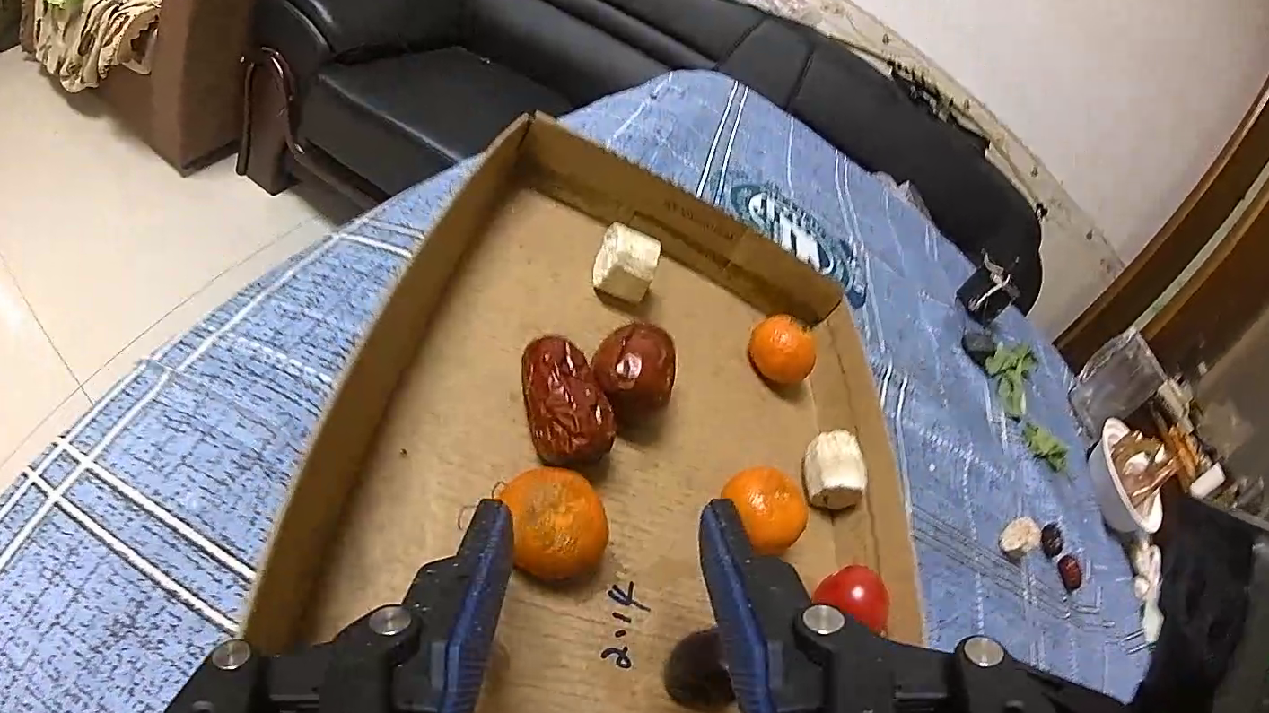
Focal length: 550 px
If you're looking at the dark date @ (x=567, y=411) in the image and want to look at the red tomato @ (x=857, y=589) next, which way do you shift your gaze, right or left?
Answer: right
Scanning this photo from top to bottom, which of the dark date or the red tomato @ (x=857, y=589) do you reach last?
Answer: the red tomato
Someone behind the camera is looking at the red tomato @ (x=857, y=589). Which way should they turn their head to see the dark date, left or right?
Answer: left
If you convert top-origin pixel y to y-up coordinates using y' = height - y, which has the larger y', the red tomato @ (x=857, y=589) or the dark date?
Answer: the dark date
